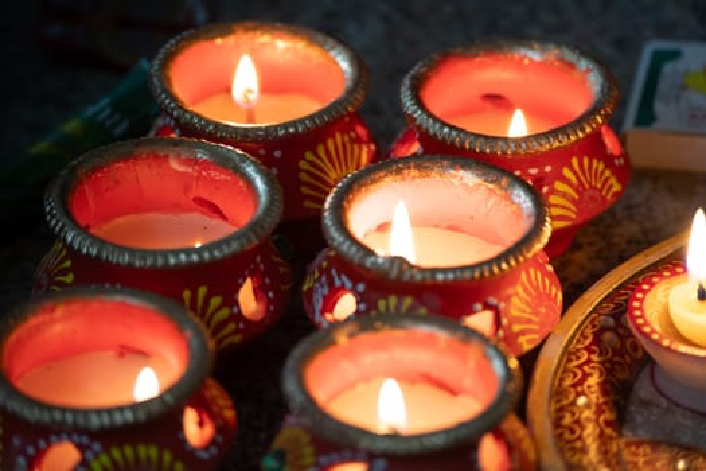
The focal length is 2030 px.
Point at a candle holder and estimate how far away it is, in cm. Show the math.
Position in the image: (444, 291)
Edge pixels: (326, 234), (549, 264)
Span in pixels = sqrt((549 - 326)^2 + (264 - 234)^2) = 225 px
Real span ≈ 6.4 cm
Distance = focal length * real span / span in pixels = 2030 * 6.4 / 225 = 57.7 cm
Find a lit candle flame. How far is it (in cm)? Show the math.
Position in the image: (401, 234)
Edge pixels: (400, 201), (410, 263)
Span in pixels = sqrt((410 - 400)^2 + (263 - 201)^2) = 63 px
Real span ≈ 1.8 cm
Distance = focal length * real span / span in pixels = 2030 * 1.8 / 63 = 58.0 cm
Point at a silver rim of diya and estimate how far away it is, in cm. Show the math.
Position in the image: (398, 442)
Edge pixels: (283, 382), (519, 390)
Span in pixels = sqrt((519 - 283)^2 + (390 - 382)^2) = 236 px
Real span ≈ 6.0 cm
Distance = focal length * real span / span in pixels = 2030 * 6.0 / 236 = 51.6 cm
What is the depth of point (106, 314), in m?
0.552
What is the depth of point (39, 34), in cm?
82.0
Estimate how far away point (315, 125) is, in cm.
61.8
